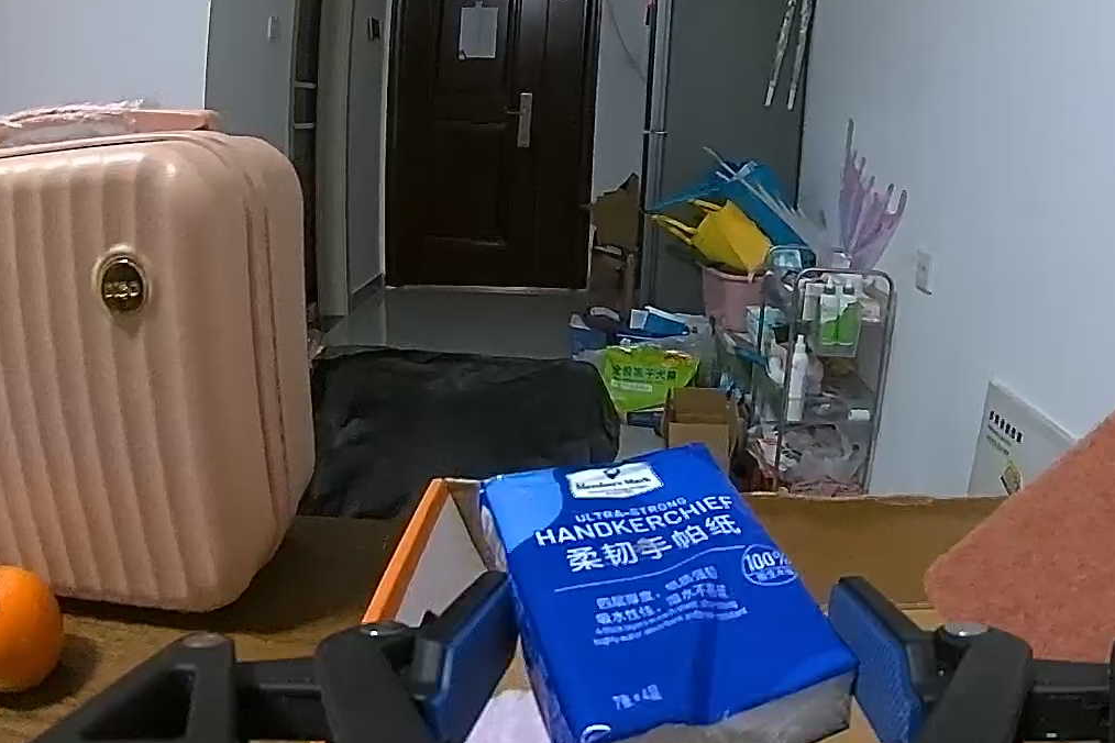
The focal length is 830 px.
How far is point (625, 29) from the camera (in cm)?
424.4
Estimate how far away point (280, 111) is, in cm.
281.4
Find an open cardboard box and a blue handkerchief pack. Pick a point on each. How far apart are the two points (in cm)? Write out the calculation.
Open cardboard box: at (418, 536), depth ≈ 33.0 cm
Blue handkerchief pack: at (660, 602), depth ≈ 13.7 cm
Gap in the image plane ≈ 10.9 cm
Depth gap = 33.0 − 13.7 = 19.3 cm
Total distance = √(gap in the image plane² + depth gap²) = √(10.9² + 19.3²) = 22.2 cm
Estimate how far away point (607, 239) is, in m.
4.281
